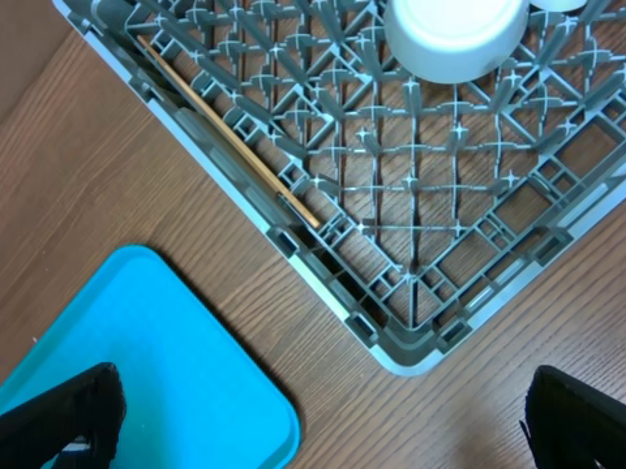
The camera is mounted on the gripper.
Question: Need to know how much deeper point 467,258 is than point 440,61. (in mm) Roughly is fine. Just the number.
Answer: 59

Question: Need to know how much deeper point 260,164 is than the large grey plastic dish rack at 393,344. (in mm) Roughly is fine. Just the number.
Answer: 86

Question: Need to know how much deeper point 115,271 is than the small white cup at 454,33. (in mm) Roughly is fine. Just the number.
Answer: 192

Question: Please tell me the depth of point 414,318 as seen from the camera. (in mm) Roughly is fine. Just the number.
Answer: 397

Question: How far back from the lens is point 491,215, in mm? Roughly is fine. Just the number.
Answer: 380

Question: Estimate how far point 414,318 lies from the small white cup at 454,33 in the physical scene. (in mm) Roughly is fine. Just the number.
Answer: 245

